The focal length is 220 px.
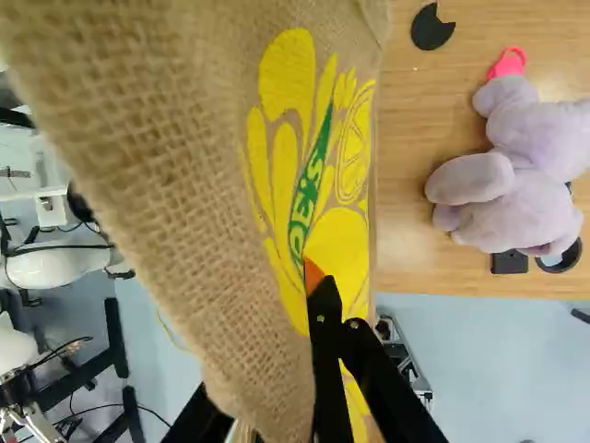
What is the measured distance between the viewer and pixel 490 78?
0.383 metres

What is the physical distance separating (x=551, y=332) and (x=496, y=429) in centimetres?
62.2

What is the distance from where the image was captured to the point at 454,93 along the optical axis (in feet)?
1.331

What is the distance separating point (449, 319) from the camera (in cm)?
112.9

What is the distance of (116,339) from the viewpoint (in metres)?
1.389

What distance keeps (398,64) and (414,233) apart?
32.7 cm

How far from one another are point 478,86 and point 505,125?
12.3 centimetres

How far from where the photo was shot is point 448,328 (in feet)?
3.722

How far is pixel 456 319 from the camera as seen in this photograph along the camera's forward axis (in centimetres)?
112.3

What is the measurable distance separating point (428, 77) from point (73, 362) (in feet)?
8.294

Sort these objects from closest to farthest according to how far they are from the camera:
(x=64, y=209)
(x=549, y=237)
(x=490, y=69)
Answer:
(x=549, y=237) → (x=490, y=69) → (x=64, y=209)

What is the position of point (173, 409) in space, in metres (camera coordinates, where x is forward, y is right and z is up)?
(1.447, -0.869, -1.198)

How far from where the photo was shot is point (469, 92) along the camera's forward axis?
401mm

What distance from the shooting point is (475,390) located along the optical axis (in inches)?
45.39

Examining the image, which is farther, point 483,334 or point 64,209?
point 483,334

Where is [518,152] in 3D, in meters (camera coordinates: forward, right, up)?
(0.318, 0.319, 0.115)

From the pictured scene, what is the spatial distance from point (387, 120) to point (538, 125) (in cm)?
22.3

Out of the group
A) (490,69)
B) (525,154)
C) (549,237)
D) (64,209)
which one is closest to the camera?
(549,237)

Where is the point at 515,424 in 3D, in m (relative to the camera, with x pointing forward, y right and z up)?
(1.138, 1.165, -1.060)

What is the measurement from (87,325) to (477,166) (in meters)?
2.184

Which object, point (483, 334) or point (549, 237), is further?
point (483, 334)

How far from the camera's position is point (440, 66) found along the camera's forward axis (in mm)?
403

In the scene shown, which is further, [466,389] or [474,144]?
[466,389]
